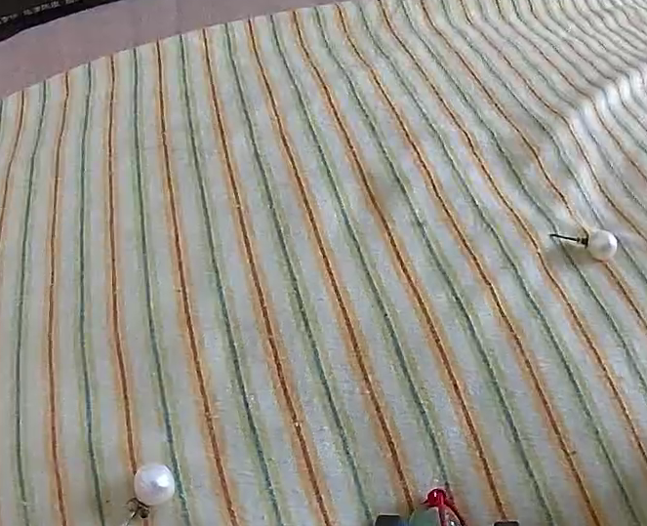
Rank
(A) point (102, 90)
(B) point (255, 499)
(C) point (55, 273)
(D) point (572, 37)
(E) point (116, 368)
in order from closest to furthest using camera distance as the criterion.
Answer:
(B) point (255, 499)
(E) point (116, 368)
(C) point (55, 273)
(A) point (102, 90)
(D) point (572, 37)

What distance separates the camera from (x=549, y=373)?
13.3 cm

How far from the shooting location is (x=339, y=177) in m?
0.177

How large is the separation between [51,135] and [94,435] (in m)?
0.122

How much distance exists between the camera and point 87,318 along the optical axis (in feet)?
0.486

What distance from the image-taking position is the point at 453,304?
0.147 meters

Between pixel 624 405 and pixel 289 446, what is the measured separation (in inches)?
3.12

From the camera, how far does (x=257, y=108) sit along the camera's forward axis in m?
0.200

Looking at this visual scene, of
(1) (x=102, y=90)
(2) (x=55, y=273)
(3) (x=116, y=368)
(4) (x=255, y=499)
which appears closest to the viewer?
(4) (x=255, y=499)

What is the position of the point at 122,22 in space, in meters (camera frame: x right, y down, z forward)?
(-0.099, -0.118, 0.264)

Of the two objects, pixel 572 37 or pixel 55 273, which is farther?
pixel 572 37

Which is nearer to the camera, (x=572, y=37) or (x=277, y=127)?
(x=277, y=127)

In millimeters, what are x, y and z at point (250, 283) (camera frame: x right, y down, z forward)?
(-19, 5, 153)

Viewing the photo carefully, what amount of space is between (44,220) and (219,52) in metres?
0.096

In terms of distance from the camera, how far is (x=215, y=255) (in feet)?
0.522

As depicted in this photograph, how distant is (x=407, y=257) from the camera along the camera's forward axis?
0.515ft

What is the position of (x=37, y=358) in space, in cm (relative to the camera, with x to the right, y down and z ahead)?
(-7.4, 2.1, 14.1)

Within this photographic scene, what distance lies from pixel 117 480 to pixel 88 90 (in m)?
0.156

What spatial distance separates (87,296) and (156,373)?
0.034m

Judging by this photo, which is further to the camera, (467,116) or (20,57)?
(20,57)

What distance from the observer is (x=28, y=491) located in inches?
4.66

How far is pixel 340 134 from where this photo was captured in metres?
0.190

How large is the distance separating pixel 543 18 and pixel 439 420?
0.209 metres
